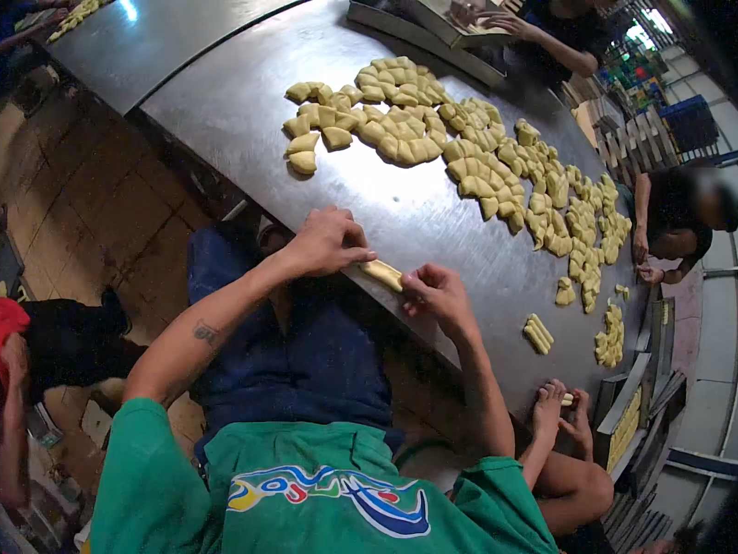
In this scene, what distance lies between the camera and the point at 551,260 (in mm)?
560

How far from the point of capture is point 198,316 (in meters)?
0.257

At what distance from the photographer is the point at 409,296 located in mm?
433

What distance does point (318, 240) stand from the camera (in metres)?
0.336

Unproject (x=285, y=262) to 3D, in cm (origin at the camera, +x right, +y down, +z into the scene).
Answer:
(-9.6, -1.7, 32.0)

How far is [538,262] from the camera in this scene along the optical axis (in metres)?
0.541

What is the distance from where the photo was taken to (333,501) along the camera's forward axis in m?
0.235

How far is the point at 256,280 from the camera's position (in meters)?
0.298

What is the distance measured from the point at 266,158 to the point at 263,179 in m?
0.038

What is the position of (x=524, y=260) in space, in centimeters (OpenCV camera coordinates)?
(32.5, -3.6, 52.9)

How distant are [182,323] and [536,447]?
0.644m

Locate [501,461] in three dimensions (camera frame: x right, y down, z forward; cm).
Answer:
(18.1, 23.8, 28.6)

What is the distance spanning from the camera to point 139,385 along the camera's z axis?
0.673 ft

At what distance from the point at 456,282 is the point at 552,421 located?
16.54 inches

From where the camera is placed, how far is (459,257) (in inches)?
18.78

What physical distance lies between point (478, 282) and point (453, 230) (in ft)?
0.338
